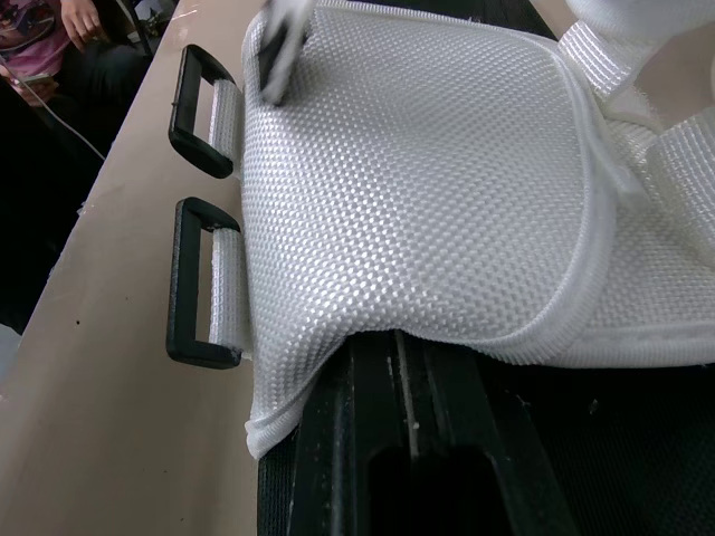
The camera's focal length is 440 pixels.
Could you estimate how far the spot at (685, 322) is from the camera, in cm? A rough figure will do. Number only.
7
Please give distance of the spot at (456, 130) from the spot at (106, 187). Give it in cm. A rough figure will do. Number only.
18
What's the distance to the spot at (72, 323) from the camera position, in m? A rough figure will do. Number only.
0.15
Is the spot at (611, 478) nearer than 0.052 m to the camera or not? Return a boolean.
False
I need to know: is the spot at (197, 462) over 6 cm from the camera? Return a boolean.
True
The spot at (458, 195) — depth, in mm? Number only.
72
